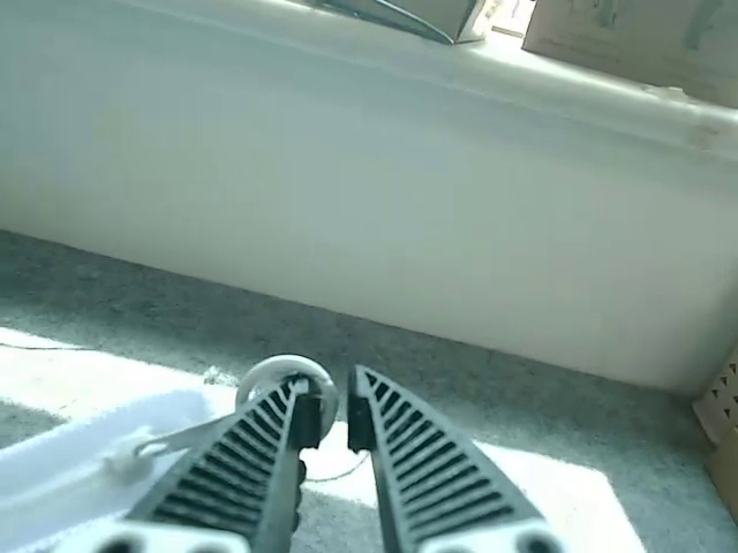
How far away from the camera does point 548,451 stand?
424mm

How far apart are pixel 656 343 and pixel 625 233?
0.133 m

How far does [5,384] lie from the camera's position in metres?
0.378

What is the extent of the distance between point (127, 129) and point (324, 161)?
0.164 metres

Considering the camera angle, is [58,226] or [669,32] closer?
[669,32]

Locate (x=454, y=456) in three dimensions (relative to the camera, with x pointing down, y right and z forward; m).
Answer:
(0.032, 0.013, 0.092)

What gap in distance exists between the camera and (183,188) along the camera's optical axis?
1.493ft

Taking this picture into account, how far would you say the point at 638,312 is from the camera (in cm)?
49.5

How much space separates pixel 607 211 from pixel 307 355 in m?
0.289

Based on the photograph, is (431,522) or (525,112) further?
(525,112)

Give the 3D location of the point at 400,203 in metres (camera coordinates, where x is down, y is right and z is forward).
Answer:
(-0.064, 0.016, 0.450)

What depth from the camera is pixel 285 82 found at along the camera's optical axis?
15.91 inches

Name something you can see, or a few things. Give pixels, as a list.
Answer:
- pull ring (283,361)

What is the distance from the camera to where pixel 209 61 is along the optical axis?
39.9 centimetres

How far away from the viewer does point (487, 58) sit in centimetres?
37.3

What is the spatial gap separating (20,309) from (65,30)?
0.769ft

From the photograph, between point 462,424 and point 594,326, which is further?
point 594,326

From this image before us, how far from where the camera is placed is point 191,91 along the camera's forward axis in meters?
0.412
